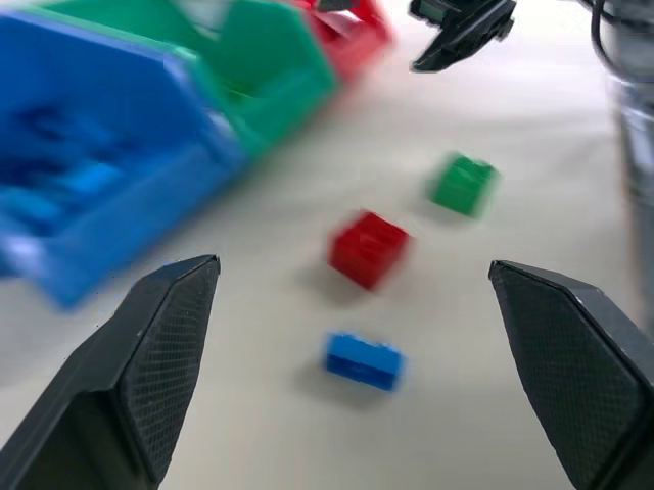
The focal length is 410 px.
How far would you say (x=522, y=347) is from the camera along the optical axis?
0.285 feet

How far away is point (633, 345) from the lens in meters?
0.062

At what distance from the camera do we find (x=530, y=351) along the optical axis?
0.273 feet

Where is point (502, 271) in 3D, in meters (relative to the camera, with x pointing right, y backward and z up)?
(0.043, -0.098, -0.006)

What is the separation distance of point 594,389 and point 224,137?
19.9 cm

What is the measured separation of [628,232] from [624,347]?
0.225 metres

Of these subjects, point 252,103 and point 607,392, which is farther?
point 252,103

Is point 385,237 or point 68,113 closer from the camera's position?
point 385,237

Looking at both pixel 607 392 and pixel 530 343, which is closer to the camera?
pixel 607 392

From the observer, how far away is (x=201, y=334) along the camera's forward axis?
0.088m

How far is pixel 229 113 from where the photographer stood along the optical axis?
221 mm

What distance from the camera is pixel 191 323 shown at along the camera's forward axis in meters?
0.082

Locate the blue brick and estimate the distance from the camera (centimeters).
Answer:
[365, 359], 16.1 centimeters

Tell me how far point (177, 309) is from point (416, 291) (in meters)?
0.148

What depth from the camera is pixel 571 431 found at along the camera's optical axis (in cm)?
6.9

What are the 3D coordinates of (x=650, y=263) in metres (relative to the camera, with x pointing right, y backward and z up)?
(0.180, -0.221, -0.010)

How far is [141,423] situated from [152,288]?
0.024 meters

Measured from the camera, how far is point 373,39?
35.3 cm
